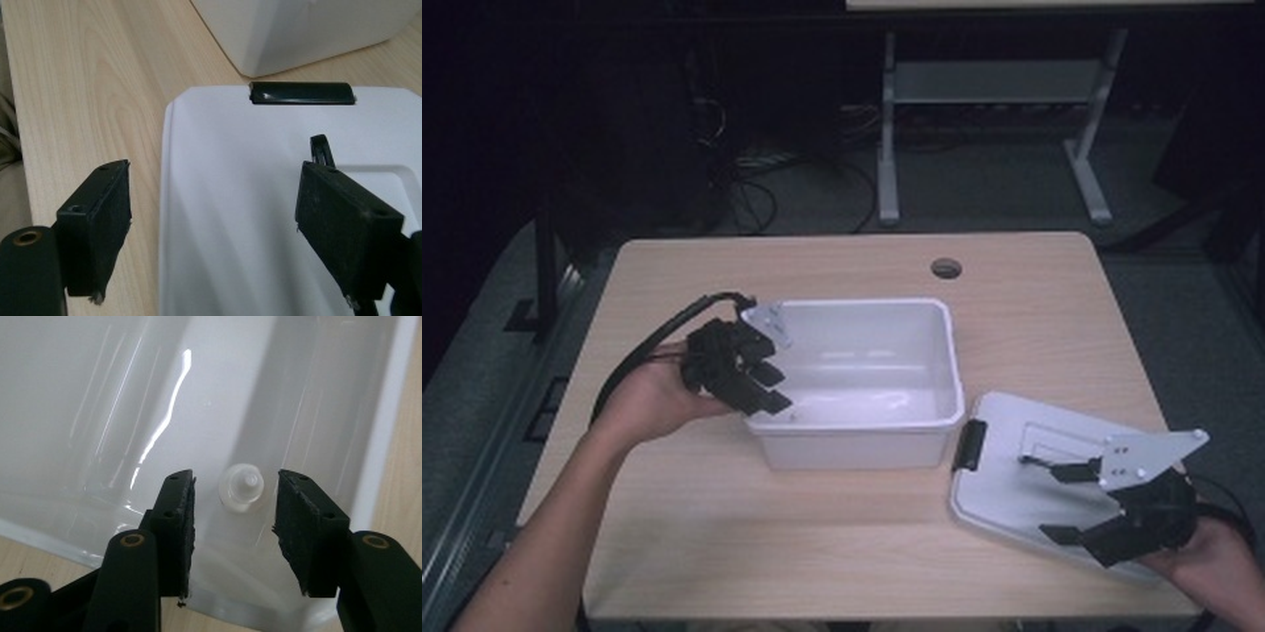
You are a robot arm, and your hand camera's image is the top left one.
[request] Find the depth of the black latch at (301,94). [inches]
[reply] ~7.1 inches
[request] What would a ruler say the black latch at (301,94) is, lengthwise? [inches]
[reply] ~2.6 inches
